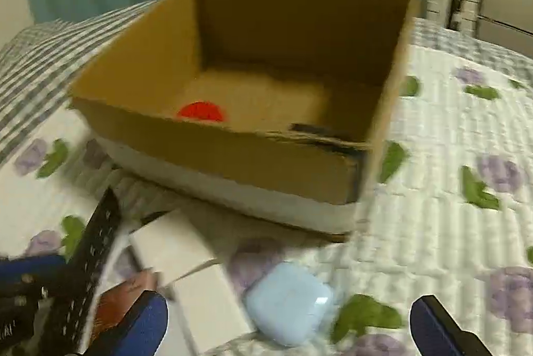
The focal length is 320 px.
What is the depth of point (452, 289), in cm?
17.1
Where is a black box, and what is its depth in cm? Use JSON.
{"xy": [92, 252], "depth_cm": 19.5}
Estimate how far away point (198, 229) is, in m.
0.244
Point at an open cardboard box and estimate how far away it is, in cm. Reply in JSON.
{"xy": [238, 152], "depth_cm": 16.7}
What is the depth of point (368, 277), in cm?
19.9
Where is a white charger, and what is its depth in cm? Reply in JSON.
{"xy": [212, 314], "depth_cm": 19.1}
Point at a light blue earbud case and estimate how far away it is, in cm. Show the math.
Pixel: (288, 309)
Edge pixels: (261, 333), (317, 277)
Size in the image = √((317 − 261)² + (333 − 277)²) = 79 px
Real size ≈ 5.0 cm
Depth = focal length × real size / size in the image = 320 × 5.0 / 79 = 20.3 cm
